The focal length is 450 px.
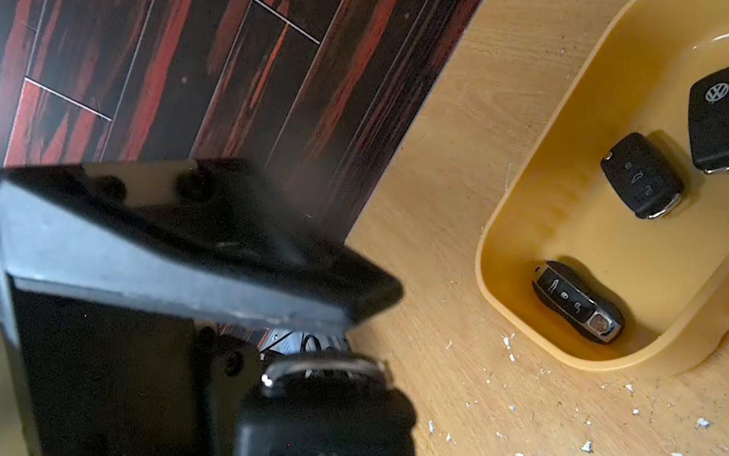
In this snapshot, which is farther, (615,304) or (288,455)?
(615,304)

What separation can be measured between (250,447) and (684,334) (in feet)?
0.837

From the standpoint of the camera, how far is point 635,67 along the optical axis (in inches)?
14.74

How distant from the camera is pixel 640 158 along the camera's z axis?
0.356 meters

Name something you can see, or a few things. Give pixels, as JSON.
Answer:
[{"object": "yellow storage box", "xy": [557, 332]}]

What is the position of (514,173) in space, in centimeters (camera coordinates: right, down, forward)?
(14.7, -4.8, 48.6)

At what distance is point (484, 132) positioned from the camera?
0.551 metres

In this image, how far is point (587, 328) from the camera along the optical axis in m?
0.338

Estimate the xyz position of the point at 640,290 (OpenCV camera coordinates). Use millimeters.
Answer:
(188, 43, 335)

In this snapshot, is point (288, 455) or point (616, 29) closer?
point (288, 455)

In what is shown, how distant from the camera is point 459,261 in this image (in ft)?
1.632

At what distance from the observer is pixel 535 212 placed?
0.386m

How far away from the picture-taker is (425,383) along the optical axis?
1.522ft

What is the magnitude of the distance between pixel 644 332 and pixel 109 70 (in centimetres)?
66.0

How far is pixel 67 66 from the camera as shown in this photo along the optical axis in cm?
57.8

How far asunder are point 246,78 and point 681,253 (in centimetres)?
55.7

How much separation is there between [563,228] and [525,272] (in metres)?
0.044
